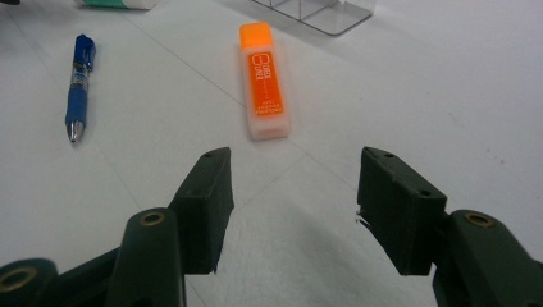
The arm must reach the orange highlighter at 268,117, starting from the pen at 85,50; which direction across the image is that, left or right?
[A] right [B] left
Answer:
A
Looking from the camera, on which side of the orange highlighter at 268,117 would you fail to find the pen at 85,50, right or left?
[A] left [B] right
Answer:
B
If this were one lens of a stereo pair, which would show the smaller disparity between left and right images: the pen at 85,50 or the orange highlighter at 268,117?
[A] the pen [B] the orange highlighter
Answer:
A
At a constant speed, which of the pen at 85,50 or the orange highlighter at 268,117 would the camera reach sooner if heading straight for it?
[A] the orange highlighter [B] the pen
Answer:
A
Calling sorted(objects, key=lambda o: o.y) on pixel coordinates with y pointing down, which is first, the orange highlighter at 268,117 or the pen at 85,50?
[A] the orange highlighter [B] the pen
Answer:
B
